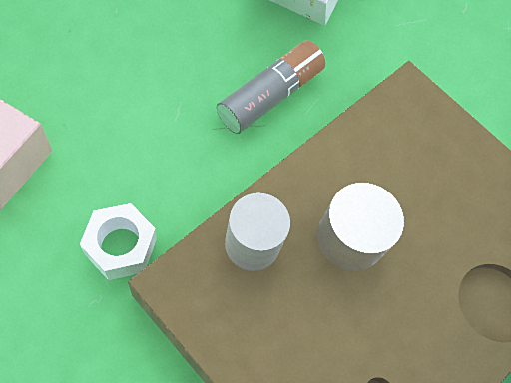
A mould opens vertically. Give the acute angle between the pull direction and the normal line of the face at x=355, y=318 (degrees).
Approximately 0°.
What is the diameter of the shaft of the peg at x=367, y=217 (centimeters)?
Approximately 3 cm.
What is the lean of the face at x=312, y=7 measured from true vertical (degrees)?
Approximately 27°.
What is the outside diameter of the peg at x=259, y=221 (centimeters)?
Approximately 3 cm.
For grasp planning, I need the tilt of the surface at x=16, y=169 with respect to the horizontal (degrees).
Approximately 90°.
